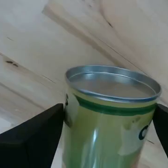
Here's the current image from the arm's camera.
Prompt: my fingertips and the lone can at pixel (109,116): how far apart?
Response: About 2.9cm straight-line.

